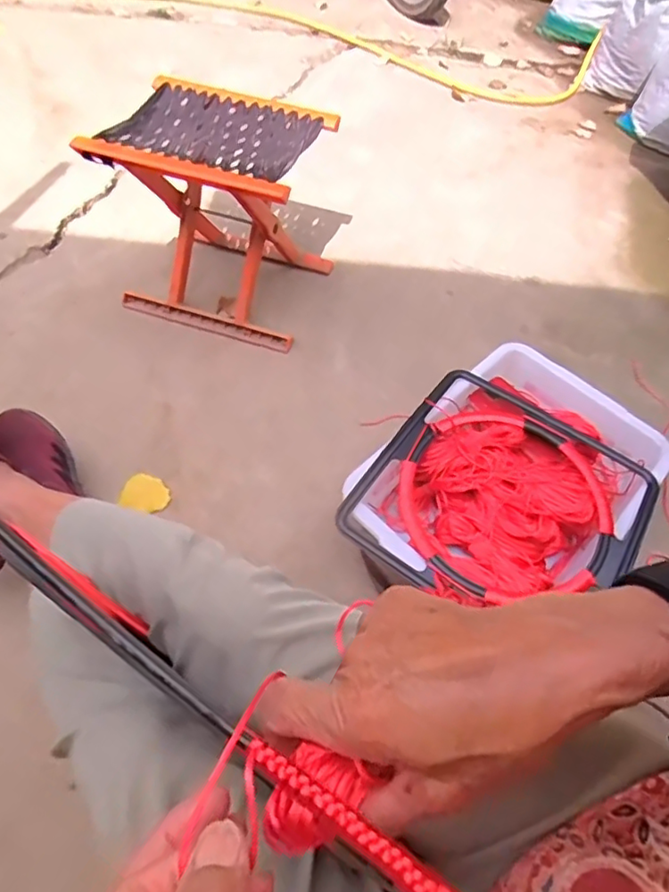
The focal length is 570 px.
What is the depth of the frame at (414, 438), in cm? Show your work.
Edges: (343, 481), (658, 481)
True size ≈ 41.7 cm
Size in the image = 658 − 343 = 315 px
Distance = focal length × true size ÷ size in the image = 570 × 41.7 ÷ 315 = 75.5 cm
